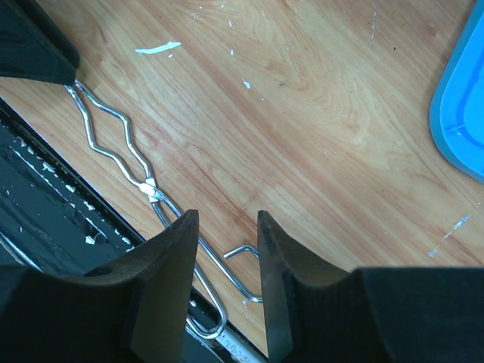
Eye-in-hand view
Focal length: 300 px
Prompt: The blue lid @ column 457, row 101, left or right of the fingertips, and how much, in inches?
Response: right by 6.4

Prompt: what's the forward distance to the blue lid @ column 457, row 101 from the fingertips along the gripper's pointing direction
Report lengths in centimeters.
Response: 9.7

